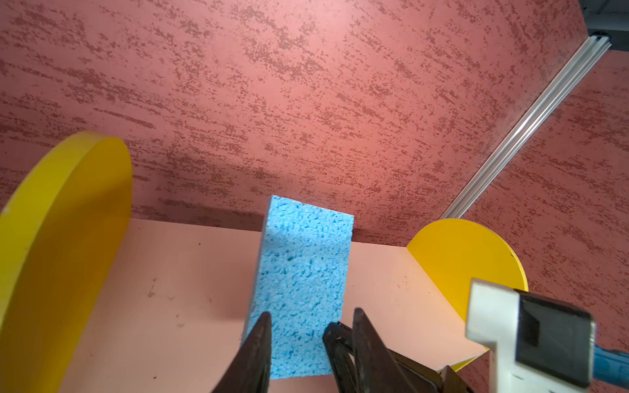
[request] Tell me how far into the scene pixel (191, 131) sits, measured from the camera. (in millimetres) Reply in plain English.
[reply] Pixel (191, 131) sits about 335 millimeters away.
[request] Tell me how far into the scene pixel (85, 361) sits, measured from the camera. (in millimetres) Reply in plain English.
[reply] Pixel (85, 361) sits about 153 millimeters away.
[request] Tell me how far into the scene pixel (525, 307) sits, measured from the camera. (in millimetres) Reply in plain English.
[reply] Pixel (525, 307) sits about 108 millimeters away.
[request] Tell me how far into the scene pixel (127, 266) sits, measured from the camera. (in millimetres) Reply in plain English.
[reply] Pixel (127, 266) sits about 211 millimeters away.
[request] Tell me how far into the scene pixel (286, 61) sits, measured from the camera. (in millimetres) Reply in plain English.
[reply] Pixel (286, 61) sits about 320 millimeters away.
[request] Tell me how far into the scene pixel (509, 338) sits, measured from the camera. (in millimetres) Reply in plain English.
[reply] Pixel (509, 338) sits about 108 millimeters away.
